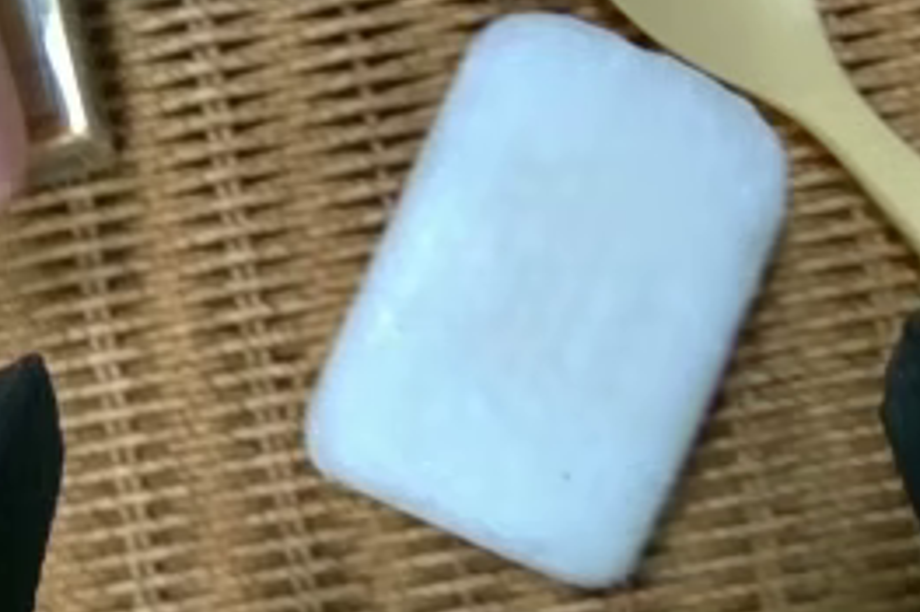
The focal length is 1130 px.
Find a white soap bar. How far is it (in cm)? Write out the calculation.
Location: (522, 372)
Opposite edges: (452, 533), (663, 57)
Size in pixels = √((663 - 452)² + (533 - 57)²) = 521 px
Actual size ≈ 8.4 cm
Distance from the camera = focal length · actual size / size in pixels = 1130 · 8.4 / 521 = 18.2 cm
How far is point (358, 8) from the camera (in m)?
0.211
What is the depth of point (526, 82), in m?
0.180
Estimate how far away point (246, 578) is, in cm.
20.6
